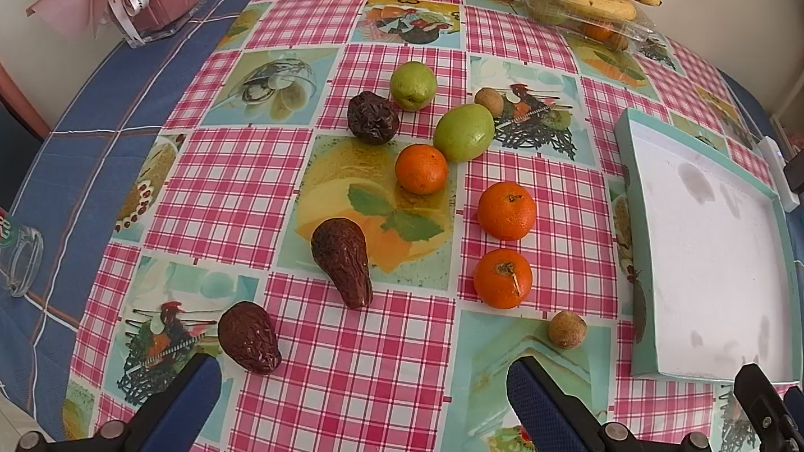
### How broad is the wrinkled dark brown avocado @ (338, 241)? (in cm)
2.8 centimetres

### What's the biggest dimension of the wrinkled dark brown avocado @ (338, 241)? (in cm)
5.3 centimetres

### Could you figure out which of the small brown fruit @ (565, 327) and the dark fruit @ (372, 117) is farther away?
the dark fruit

